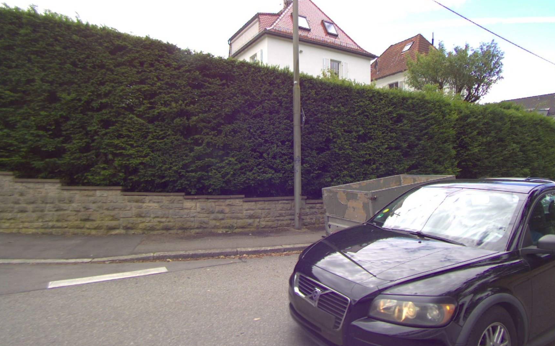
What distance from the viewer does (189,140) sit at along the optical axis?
284 inches

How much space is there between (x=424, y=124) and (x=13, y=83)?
35.0 ft

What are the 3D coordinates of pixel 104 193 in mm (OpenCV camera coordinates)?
(-3604, 402, 6721)

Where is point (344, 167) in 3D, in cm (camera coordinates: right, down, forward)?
(182, -13, 861)

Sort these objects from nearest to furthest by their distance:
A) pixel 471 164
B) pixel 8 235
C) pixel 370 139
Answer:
pixel 8 235
pixel 370 139
pixel 471 164

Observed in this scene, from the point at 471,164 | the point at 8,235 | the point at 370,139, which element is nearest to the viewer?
the point at 8,235

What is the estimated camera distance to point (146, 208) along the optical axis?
6.85m

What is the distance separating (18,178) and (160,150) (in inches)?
115

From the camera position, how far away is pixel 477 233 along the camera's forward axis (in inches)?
146

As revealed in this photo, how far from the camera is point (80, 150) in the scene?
713 cm

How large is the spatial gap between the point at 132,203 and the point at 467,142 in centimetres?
1124

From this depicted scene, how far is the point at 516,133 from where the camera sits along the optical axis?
13219 mm

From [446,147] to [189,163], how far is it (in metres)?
8.42

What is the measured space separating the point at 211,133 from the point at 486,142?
1087 centimetres

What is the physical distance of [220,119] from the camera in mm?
7377

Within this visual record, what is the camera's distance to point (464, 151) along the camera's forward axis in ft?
38.0

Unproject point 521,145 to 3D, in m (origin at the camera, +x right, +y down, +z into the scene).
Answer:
(10.66, -1.16, 13.84)

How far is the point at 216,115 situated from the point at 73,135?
2.89m

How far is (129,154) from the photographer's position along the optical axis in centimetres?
678

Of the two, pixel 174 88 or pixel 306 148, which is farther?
pixel 306 148

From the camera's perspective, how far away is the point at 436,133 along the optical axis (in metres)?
10.3

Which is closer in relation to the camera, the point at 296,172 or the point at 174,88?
the point at 174,88

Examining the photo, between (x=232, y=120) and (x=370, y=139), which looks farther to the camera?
(x=370, y=139)
